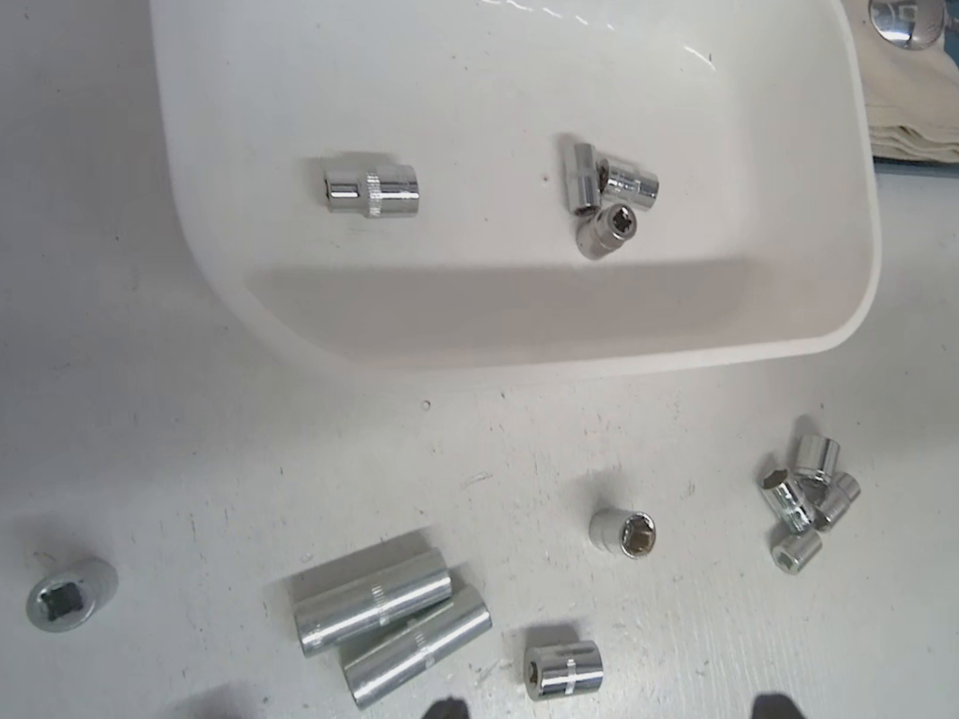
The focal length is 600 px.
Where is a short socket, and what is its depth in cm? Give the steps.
Pixel: (605, 230)
Opposite edges: (579, 247), (634, 213)
Span in pixels = √((634 − 579)² + (247 − 213)²) = 65 px
Physical span ≈ 2.7 cm
Distance from the camera = focal length × physical span ÷ span in pixels = 600 × 2.7 ÷ 65 = 24.9 cm
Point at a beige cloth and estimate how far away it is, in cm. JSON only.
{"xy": [923, 121], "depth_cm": 34.7}
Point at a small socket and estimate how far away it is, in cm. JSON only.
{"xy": [72, 594], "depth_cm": 15.7}
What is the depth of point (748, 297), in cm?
29.8
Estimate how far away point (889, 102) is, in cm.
34.0
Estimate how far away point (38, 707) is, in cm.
16.5
